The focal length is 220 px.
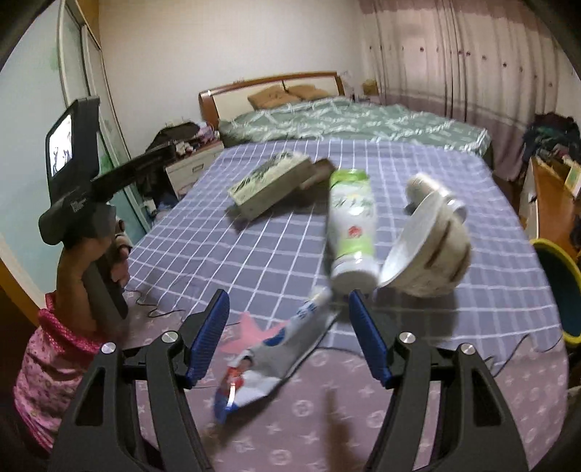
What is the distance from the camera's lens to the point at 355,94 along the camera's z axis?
279.8cm

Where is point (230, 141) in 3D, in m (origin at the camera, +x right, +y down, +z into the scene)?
(-0.505, -0.838, 1.780)

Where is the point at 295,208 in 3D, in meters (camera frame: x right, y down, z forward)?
(0.010, -0.041, 0.313)

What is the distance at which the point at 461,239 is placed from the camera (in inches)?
4.90

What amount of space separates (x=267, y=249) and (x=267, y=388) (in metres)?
0.156

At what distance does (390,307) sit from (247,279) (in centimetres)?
14.0

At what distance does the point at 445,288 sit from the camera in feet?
0.442

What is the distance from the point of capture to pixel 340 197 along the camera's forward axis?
218 millimetres

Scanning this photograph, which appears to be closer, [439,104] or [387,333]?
[387,333]

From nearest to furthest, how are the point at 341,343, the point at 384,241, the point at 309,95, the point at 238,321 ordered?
1. the point at 341,343
2. the point at 238,321
3. the point at 384,241
4. the point at 309,95

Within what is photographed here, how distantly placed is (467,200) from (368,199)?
21.1 centimetres

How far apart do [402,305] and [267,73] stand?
106.68 inches

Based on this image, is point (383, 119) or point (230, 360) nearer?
point (230, 360)

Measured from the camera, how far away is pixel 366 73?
259.7 cm

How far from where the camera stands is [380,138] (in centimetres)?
104.2

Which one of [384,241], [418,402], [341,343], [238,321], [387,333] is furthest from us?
[384,241]

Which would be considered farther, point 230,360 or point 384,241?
point 384,241

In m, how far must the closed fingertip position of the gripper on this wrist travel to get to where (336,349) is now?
0.064

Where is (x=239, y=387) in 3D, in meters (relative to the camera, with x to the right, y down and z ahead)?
(-0.032, 0.096, 0.118)

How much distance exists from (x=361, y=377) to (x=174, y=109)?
2424mm

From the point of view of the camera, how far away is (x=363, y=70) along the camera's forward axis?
2605 mm

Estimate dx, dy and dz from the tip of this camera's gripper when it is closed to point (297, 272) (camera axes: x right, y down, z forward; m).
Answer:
(0.008, -0.002, 0.091)

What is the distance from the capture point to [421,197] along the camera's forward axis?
0.236m

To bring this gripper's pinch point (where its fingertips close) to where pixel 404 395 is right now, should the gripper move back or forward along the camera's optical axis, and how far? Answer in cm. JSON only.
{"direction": "back", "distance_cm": 8.5}

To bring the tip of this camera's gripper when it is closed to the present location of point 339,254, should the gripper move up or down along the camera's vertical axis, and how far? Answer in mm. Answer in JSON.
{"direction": "up", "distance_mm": 23}

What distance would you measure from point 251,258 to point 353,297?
16.1 cm

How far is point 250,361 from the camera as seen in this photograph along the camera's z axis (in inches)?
5.15
